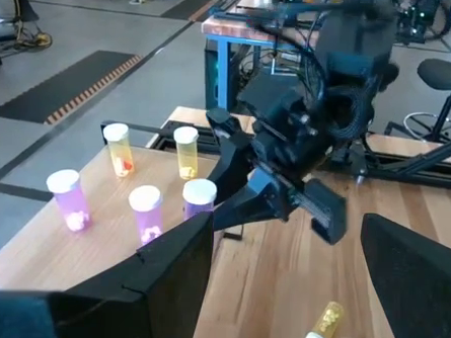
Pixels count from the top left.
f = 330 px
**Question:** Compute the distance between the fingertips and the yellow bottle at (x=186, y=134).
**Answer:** 292 mm

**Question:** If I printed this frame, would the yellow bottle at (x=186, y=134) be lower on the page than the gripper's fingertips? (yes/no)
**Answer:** no

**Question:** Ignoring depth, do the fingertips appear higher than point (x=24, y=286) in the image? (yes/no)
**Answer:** yes

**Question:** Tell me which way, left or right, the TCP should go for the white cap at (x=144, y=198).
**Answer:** left

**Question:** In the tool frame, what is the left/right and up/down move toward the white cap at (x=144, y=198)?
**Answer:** 117 mm left, 66 mm down

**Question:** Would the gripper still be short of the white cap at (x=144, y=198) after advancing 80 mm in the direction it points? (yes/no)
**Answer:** yes

